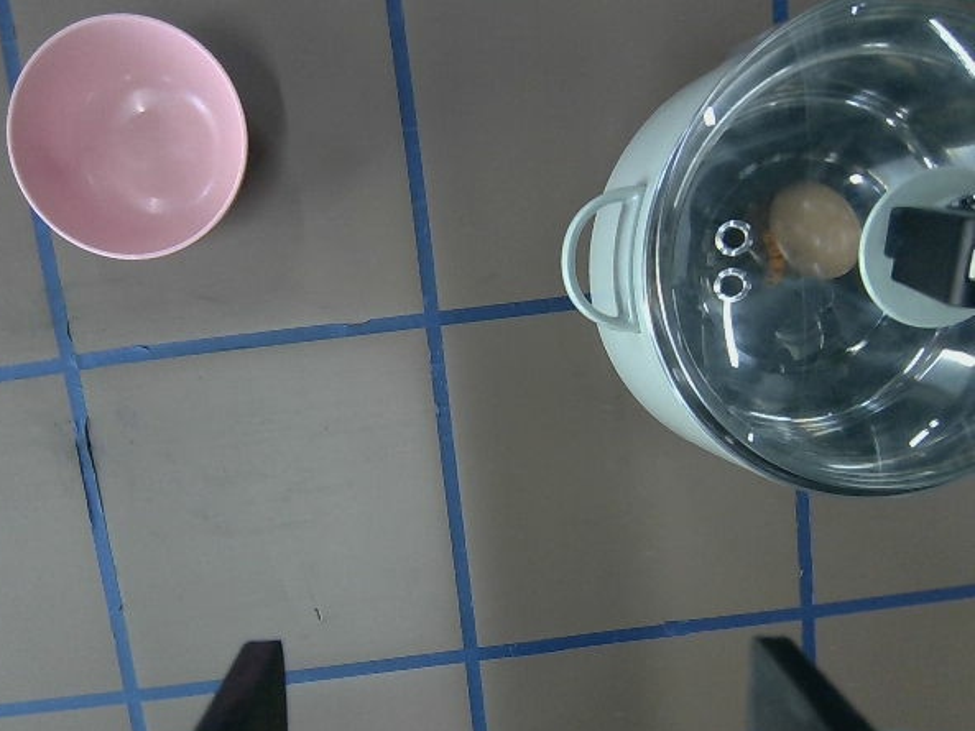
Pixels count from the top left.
### Should the arm shift up or down, in the image from its camera, to be aimed at the egg?
A: down
B: up
B

### Suppose you drive the end effector forward by 20 in. Would you still come up short of the egg?
A: Yes
B: No
B

### For the egg, what's the left/right correction for the gripper?
A: left: 7.4 in
B: right: 7.4 in
B

